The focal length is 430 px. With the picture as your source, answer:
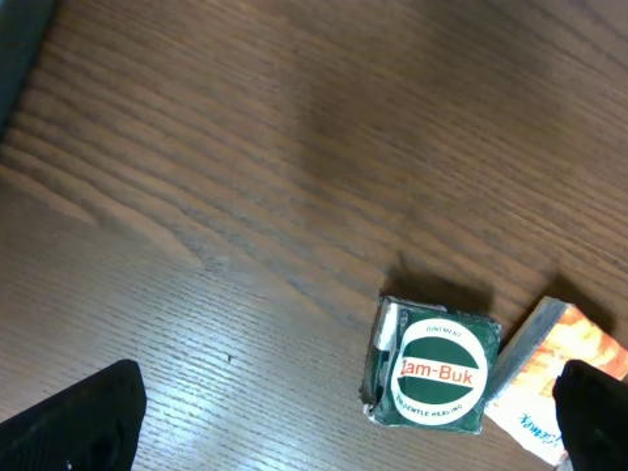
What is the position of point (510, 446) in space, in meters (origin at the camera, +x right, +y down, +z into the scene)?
(0.117, 0.126, 0.243)

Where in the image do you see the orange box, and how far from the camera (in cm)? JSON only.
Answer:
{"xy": [578, 347], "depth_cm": 21.1}

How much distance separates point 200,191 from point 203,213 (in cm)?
1.2

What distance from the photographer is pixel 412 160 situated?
0.235 m

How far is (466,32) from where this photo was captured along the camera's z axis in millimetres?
233

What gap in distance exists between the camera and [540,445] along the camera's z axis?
21.7cm

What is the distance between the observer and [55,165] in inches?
9.23

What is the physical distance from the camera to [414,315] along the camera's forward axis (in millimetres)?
211

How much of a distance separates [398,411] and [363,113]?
0.522ft

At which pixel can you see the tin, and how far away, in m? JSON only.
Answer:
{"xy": [442, 373], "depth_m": 0.211}

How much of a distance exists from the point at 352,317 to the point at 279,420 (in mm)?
72

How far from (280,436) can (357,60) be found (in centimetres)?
21.5

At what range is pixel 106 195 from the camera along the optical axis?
0.235 m

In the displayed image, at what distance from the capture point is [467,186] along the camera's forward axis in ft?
0.775

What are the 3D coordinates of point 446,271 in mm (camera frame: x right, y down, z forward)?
(76, 21, 238)

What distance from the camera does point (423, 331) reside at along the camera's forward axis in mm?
210
